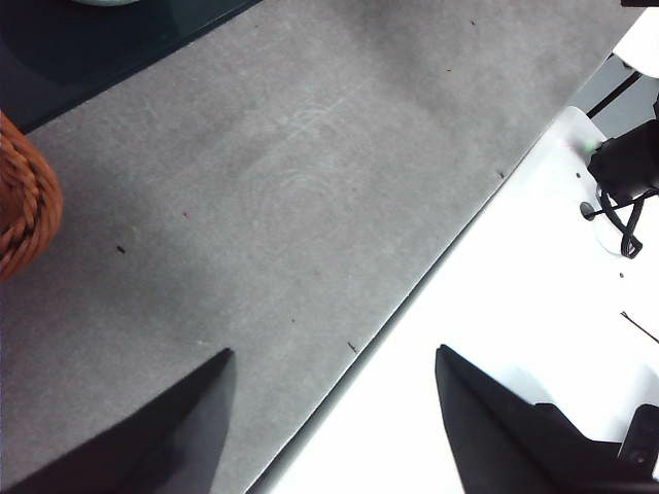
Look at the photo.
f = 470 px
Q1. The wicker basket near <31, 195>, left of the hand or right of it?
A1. That's left.

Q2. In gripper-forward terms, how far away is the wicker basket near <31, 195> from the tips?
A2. It's 9.7 cm.

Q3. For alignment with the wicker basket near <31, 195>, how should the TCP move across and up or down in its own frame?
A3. The gripper should go 13.6 cm left and 2.0 cm up.

